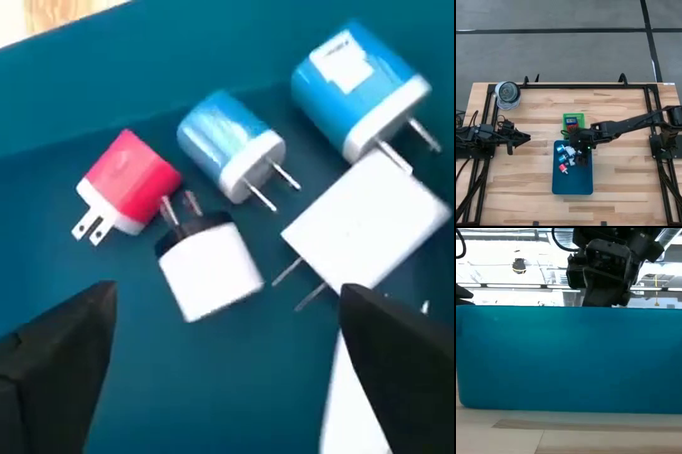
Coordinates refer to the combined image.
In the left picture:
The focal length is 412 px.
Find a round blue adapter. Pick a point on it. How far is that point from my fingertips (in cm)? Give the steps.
Where the fingertips would meet: at (231, 300), depth: about 10.9 cm
Round blue adapter: at (226, 133), depth: about 15.4 cm
Ahead = object depth - fingertip depth = 15.4 - 10.9 = 4.5 cm
Right of the fingertips: about 0.2 cm
Down from the fingertips: about -5.5 cm
Straight-line distance = sqrt(ahead^2 + right^2 + down^2) = sqrt(4.5^2 + 0.2^2 + (-5.5)^2) = 7.1 cm
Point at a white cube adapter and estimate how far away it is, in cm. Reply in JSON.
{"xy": [210, 271], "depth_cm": 15.4}
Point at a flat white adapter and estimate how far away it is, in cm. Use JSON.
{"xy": [367, 233], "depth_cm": 14.1}
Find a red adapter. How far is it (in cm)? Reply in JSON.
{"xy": [125, 180], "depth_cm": 16.5}
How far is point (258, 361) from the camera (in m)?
0.172
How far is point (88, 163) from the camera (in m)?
0.210
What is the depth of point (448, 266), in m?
0.153
